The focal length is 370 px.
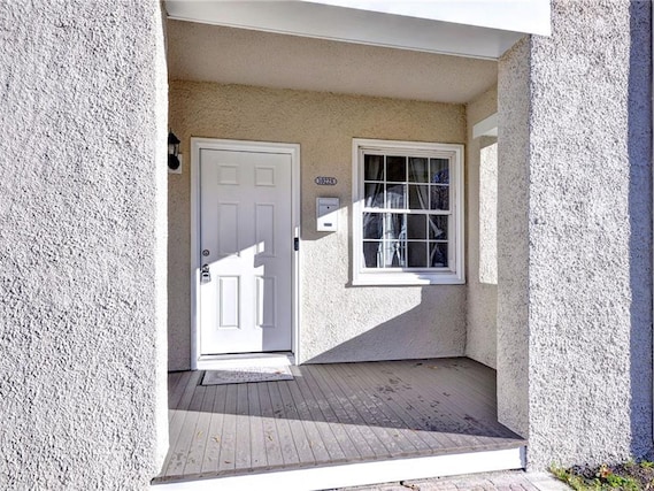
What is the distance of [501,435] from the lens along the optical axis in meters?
2.78

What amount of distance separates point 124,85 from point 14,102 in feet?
2.01

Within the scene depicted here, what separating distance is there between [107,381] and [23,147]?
1466mm

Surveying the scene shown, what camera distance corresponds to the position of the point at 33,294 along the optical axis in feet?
7.15

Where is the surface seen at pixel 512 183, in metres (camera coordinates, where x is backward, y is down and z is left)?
(-2.90, -0.49, -1.45)

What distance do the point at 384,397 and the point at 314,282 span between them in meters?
1.61

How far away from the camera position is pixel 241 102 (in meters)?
4.44

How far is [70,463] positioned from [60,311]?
0.91 m

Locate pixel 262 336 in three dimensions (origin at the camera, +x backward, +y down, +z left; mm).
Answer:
(-4599, 1125, 797)

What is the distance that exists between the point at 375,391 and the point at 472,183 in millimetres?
2971

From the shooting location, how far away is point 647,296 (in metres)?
2.91

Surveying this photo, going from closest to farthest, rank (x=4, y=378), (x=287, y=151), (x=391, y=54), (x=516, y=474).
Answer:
(x=4, y=378)
(x=516, y=474)
(x=391, y=54)
(x=287, y=151)

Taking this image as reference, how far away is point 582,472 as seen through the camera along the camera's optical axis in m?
2.74

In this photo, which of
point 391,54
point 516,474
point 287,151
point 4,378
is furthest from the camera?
point 287,151

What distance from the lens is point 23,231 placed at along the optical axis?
2.17 meters

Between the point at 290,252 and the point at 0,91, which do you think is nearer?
the point at 0,91

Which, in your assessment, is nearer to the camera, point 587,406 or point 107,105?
point 107,105

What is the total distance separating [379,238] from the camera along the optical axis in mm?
4917

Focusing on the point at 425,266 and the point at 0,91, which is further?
the point at 425,266

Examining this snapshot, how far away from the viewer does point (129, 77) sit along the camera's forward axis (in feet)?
7.53

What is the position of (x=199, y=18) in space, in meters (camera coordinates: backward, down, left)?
(-2.62, -1.60, 0.90)

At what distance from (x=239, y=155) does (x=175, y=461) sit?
3.25m

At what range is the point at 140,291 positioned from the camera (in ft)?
7.51
